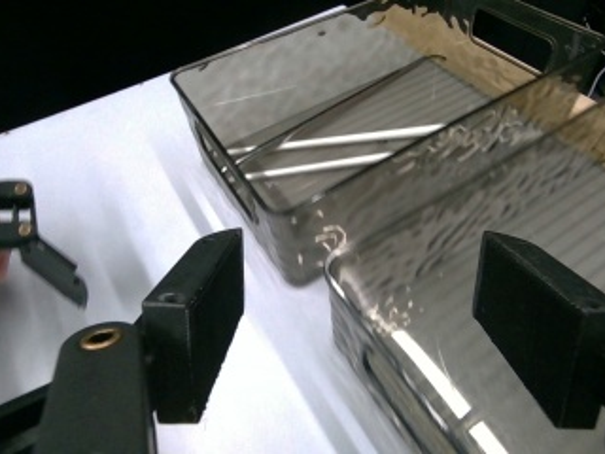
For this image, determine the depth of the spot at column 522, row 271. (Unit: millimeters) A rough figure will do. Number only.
80
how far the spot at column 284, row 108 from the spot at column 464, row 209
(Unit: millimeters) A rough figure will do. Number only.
189
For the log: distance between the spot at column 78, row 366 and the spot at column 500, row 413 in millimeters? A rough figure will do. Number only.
209
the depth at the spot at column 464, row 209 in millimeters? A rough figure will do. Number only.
222
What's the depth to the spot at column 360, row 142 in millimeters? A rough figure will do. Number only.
332
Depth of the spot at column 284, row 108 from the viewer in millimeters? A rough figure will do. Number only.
351
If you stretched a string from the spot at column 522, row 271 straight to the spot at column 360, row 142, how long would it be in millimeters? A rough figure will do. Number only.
263
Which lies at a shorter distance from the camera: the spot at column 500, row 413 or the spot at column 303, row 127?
spot at column 500, row 413
